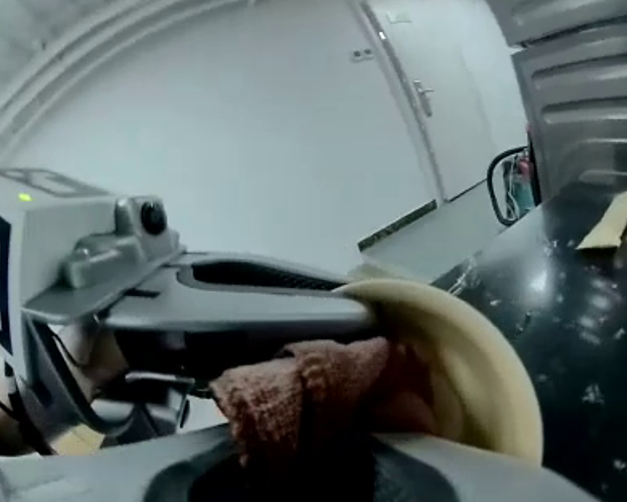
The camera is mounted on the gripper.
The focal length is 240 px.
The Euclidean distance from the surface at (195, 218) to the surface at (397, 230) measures 1.69 m.
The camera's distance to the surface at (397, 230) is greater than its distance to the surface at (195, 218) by 0.45 m.
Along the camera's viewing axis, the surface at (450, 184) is 2.21 m out.
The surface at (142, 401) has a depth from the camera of 0.08 m.
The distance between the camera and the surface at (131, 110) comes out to 1.46 m.
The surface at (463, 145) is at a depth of 2.18 m.
